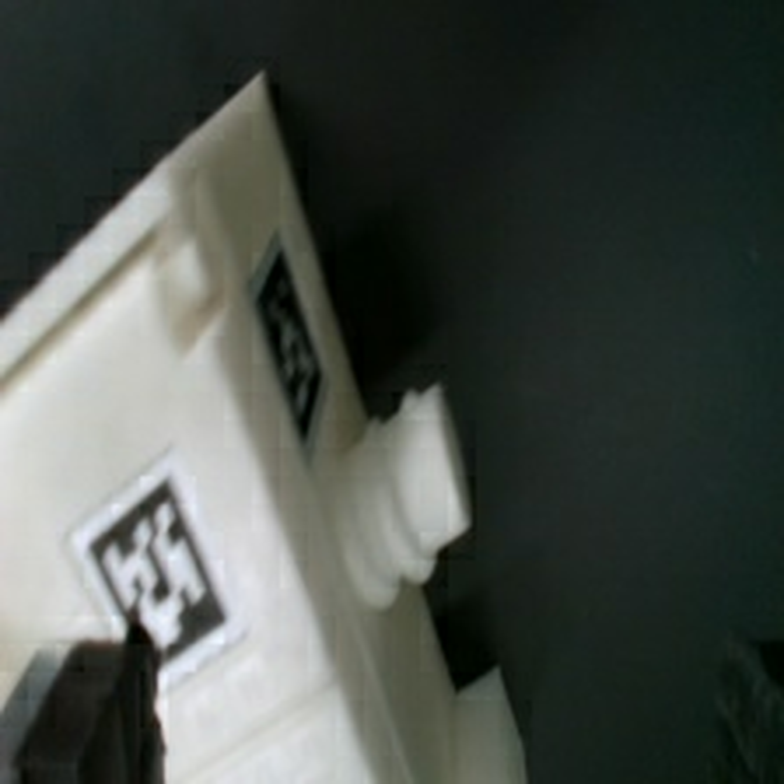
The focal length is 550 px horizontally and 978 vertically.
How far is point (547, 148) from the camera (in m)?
0.139
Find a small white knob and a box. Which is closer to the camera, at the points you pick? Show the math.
Small white knob: at (414, 491), depth ≈ 12.0 cm
Box: at (176, 421), depth ≈ 9.6 cm
Depths: 9.6 < 12.0
Answer: box
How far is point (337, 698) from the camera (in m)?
0.109
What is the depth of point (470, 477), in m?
0.162
